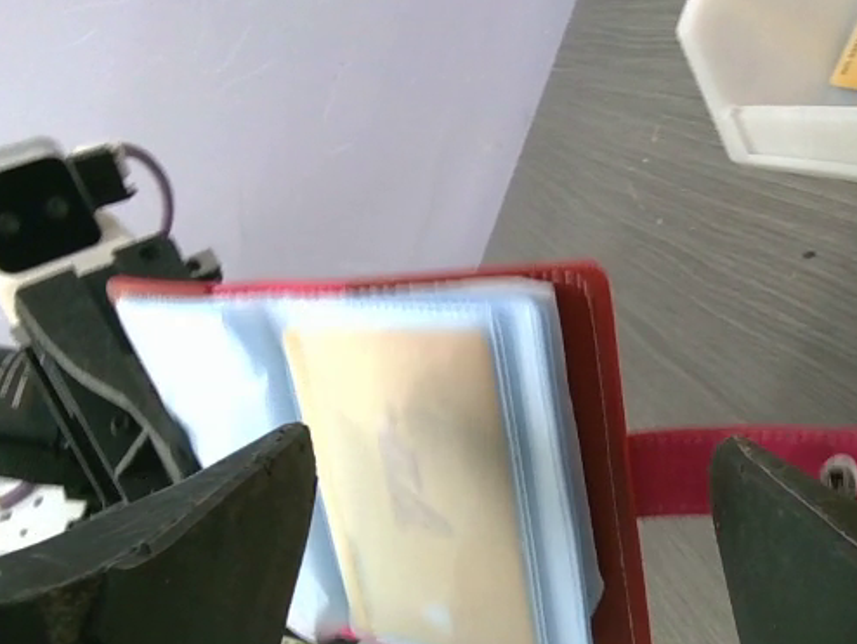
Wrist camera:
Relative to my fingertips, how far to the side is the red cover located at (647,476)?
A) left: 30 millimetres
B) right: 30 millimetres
B) right: 30 millimetres
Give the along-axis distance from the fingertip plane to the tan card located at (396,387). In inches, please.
0.7 inches
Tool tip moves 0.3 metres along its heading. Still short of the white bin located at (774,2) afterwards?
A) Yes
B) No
B) No
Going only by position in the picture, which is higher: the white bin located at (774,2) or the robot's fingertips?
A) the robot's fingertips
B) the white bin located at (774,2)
B) the white bin located at (774,2)
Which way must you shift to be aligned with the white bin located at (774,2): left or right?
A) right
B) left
A) right
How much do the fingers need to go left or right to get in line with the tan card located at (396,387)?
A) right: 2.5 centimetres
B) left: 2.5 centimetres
B) left: 2.5 centimetres
